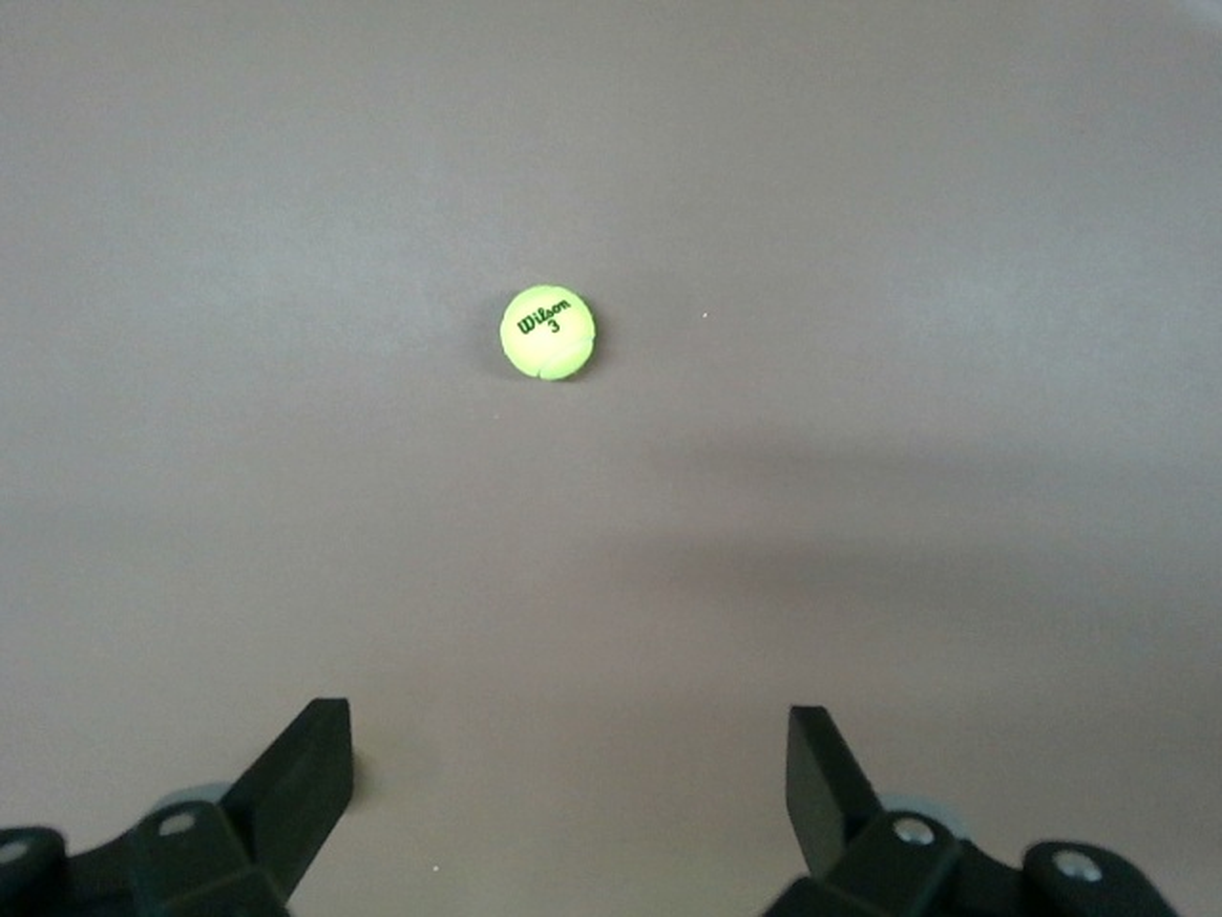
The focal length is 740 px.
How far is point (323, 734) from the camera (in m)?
0.140
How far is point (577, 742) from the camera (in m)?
0.636
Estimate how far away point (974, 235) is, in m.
0.579
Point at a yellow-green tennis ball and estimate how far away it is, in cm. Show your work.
Position in the image: (548, 323)
Edge pixels: (547, 285), (547, 379)
Size in the image = 379 − 285 = 94 px
Physical size ≈ 6.7 cm
Distance from the camera = focal length × physical size / size in the image = 740 × 6.7 / 94 = 52.7 cm
